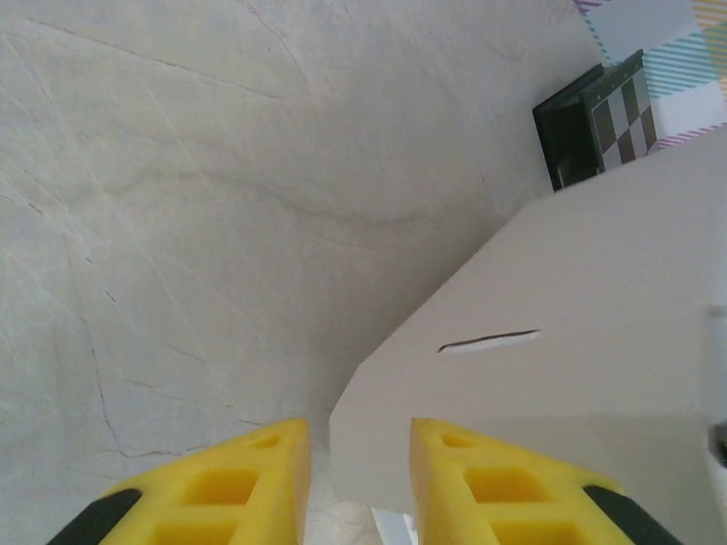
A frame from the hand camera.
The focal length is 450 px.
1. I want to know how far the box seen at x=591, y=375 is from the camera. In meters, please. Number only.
0.11
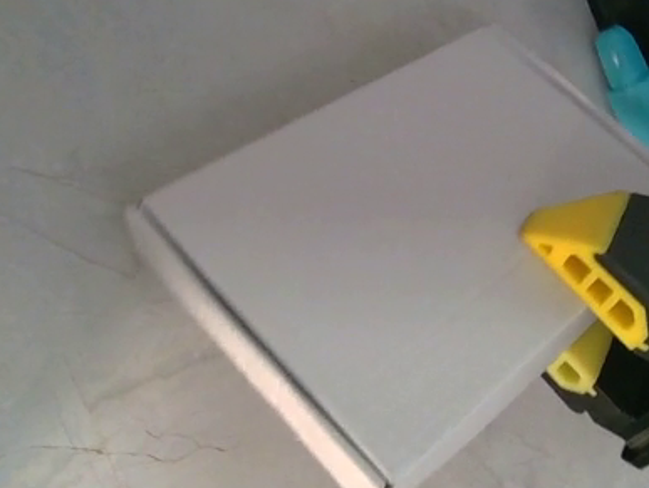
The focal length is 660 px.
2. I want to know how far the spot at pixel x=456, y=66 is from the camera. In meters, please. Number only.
0.30
